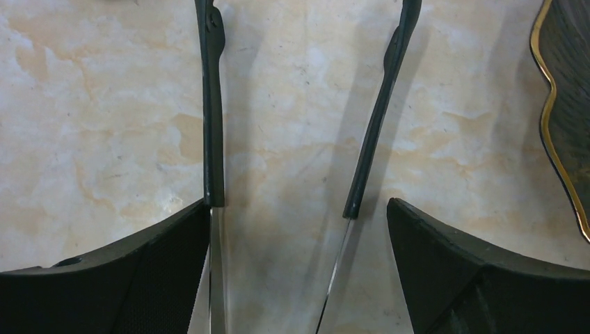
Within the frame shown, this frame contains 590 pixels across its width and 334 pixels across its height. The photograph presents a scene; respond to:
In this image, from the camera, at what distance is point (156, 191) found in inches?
6.17

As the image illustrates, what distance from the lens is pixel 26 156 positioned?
160mm

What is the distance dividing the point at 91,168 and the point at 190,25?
10.0cm

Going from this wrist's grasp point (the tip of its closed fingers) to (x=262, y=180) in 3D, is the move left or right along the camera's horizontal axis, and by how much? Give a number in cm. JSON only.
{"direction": "left", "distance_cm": 2.0}

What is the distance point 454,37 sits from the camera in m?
0.182

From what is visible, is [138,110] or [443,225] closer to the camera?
[443,225]

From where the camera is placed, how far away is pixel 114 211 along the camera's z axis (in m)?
0.154

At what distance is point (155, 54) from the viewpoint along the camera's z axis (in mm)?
176

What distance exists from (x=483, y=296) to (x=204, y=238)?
0.108 m

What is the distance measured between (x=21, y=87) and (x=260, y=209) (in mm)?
154

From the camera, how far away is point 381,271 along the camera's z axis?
14.9cm

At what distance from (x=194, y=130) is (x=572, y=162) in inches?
7.07

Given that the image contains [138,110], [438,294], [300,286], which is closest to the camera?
[438,294]

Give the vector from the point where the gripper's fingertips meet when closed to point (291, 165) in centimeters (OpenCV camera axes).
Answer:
(-0.4, -2.0, 1.2)

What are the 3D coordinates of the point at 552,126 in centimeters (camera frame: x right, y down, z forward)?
(11.0, -1.8, 13.0)

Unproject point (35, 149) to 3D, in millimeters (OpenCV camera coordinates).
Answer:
(-143, -9, 161)

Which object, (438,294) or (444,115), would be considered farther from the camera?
(444,115)

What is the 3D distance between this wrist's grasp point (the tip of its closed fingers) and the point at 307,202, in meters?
0.008

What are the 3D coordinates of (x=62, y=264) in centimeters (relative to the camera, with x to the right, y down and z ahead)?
(-6.4, 2.6, 8.0)

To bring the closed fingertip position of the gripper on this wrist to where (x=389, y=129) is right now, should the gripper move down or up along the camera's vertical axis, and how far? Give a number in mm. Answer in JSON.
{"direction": "up", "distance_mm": 40}

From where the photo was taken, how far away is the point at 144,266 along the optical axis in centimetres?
8.3

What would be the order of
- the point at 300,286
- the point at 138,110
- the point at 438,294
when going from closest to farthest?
1. the point at 438,294
2. the point at 300,286
3. the point at 138,110

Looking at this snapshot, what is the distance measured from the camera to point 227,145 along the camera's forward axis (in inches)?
6.42

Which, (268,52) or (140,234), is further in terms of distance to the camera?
(268,52)

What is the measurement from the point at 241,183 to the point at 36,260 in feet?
0.352

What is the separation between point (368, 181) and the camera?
16.0 centimetres

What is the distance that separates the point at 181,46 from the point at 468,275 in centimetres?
18.1
